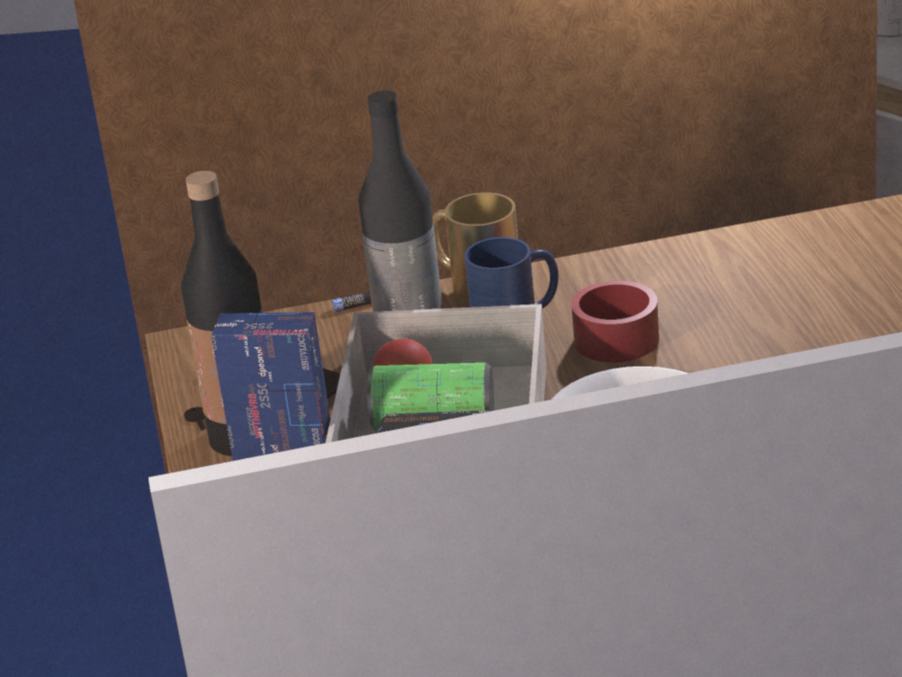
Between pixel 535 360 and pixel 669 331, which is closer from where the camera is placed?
pixel 535 360

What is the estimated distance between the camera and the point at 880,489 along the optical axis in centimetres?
176.2

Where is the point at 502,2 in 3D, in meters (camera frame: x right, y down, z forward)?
(0.062, -0.405, 2.615)

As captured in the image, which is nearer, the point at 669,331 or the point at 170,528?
the point at 170,528

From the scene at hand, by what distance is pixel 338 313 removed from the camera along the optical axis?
246.0 cm

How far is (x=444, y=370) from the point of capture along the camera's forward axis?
2167 millimetres

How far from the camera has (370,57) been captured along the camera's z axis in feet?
8.58

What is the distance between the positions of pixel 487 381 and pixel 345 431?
0.15 metres

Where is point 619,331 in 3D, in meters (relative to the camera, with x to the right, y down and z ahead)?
(0.178, -0.007, 2.293)

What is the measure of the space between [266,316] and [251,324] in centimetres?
2.0

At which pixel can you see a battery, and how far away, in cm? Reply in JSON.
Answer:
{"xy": [351, 301], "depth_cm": 245.8}

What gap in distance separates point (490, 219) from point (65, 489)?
5.310 feet

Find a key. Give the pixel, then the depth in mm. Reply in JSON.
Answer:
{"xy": [195, 416], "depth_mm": 2293}

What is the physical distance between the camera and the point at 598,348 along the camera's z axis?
231.0cm

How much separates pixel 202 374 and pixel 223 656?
0.53m

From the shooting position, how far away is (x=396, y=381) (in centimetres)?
216.3

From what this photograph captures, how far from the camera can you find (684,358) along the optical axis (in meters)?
2.31

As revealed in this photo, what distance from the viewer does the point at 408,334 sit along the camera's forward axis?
2.31 meters
